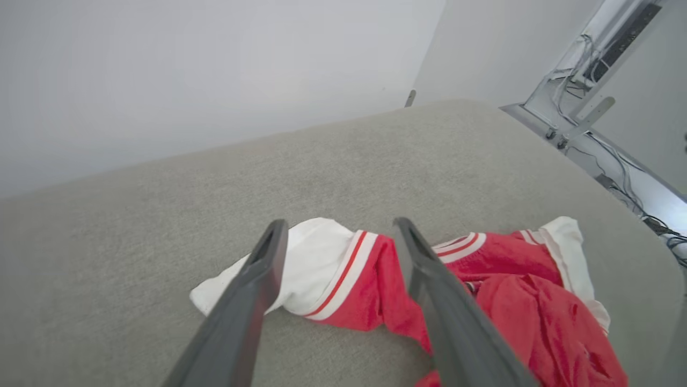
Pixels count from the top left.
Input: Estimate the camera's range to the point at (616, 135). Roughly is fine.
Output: ~0.99 m.
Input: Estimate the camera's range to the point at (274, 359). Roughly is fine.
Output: ~0.20 m.
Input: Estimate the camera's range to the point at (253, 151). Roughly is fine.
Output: ~0.36 m.
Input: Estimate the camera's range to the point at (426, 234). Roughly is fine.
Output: ~0.30 m.
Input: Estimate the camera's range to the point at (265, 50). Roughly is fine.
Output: ~0.42 m.
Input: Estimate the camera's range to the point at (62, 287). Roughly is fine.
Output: ~0.21 m.
